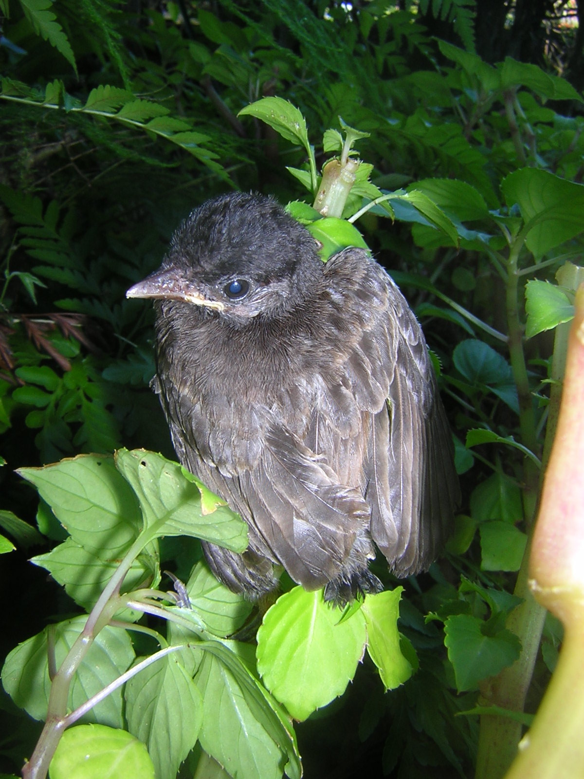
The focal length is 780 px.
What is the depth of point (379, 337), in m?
0.204
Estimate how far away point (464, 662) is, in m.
0.171
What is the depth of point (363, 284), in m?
0.209
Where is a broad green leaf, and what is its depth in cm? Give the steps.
Pixel: (177, 502)
Edges: (115, 456), (243, 550)
Span in pixels = √((243 − 115)² + (550 − 456)²) = 159 px
True span ≈ 3.1 cm
Depth = focal length × true span ÷ span in pixels = 780 × 3.1 ÷ 159 = 15.2 cm
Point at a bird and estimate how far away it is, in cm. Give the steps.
Pixel: (301, 400)
Edges: (210, 201), (381, 587)
Span in pixels = √((381 − 210)² + (587 − 201)²) = 422 px
True span ≈ 11.1 cm
Depth = focal length × true span ÷ span in pixels = 780 × 11.1 ÷ 422 = 20.5 cm
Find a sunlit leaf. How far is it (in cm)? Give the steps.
Pixel: (308, 650)
Edges: (302, 719), (313, 593)
Span in pixels = √((313 − 302)² + (719 − 593)²) = 126 px
True span ≈ 2.9 cm
Depth = focal length × true span ÷ span in pixels = 780 × 2.9 ÷ 126 = 18.0 cm
